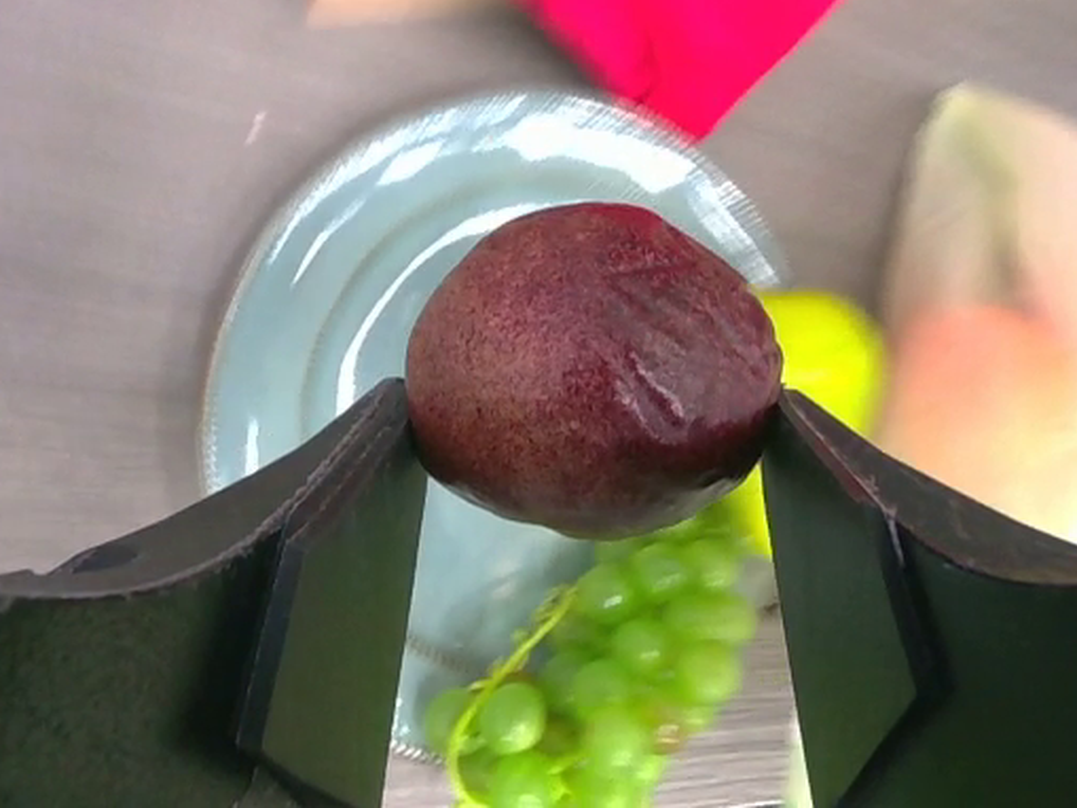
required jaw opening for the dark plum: 2.2in
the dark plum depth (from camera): 4.6in
